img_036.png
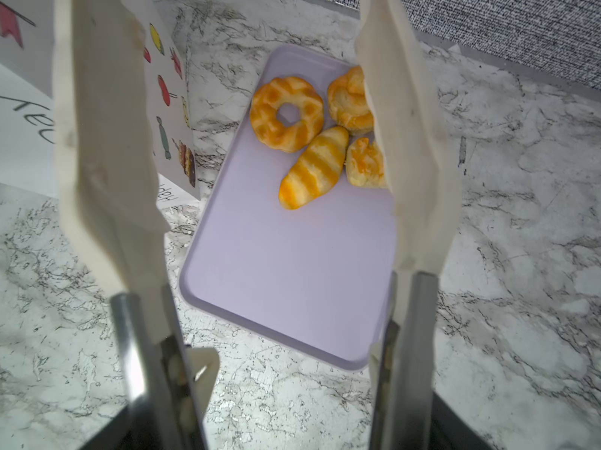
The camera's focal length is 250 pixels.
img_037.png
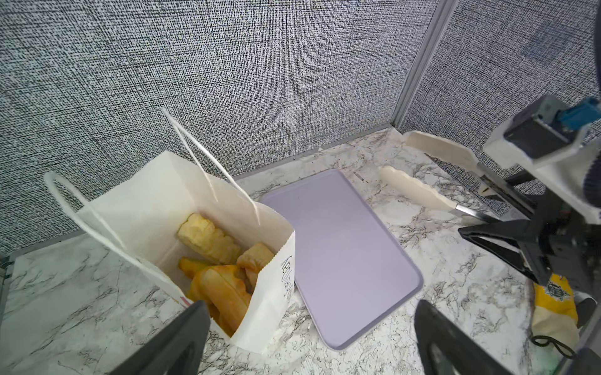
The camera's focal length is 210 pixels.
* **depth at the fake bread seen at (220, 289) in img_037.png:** 26 cm
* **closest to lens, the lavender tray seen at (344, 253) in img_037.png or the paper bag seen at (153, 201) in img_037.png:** The paper bag
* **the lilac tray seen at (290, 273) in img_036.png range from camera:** 34 cm
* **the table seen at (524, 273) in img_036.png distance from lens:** 36 cm
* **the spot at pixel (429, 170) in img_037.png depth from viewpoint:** 71 cm
